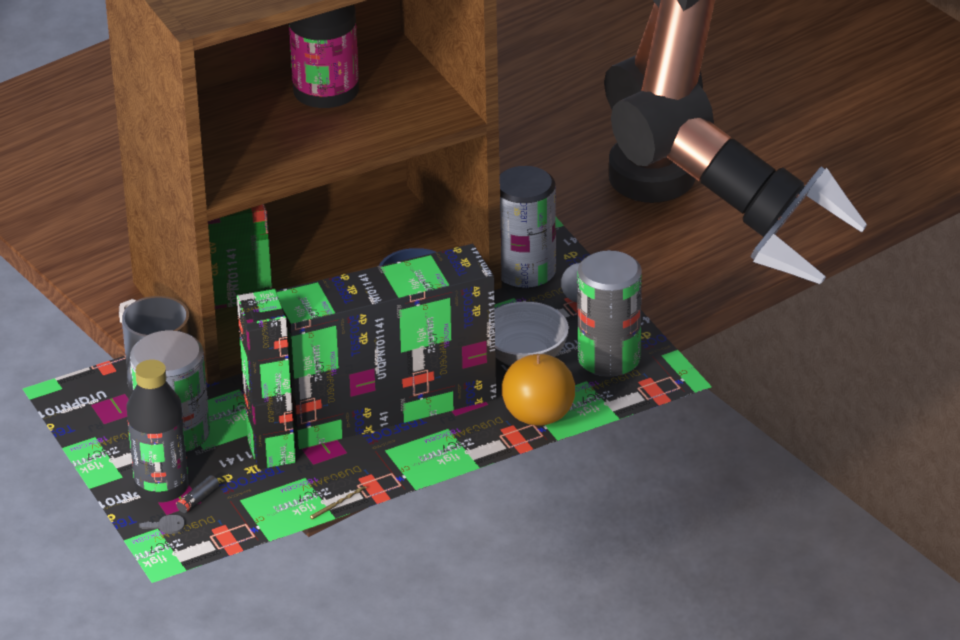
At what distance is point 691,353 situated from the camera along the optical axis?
5038 millimetres

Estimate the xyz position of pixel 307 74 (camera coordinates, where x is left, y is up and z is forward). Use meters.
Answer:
(0.180, 0.256, 3.707)

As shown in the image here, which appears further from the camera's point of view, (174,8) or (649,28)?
(649,28)

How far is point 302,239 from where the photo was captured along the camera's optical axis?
3.894 m

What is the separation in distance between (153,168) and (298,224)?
0.957 ft

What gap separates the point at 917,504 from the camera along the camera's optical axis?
4.717m

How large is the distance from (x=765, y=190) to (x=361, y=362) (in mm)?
472

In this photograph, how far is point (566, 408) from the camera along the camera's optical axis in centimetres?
363.1

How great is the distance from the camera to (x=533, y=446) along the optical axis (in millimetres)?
3630

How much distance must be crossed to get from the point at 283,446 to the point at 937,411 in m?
1.272

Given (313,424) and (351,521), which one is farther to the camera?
(351,521)

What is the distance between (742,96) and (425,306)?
0.694m

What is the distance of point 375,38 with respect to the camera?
12.570 feet

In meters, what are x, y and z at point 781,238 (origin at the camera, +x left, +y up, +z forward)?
(-0.332, 0.090, 3.904)

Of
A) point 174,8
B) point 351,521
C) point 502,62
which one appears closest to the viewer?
point 174,8

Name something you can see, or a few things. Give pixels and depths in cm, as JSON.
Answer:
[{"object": "battery", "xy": [197, 494], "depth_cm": 356.1}, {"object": "bowl", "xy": [528, 331], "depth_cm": 376.7}]

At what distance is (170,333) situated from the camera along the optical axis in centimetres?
361.1

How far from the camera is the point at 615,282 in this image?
364.5 cm
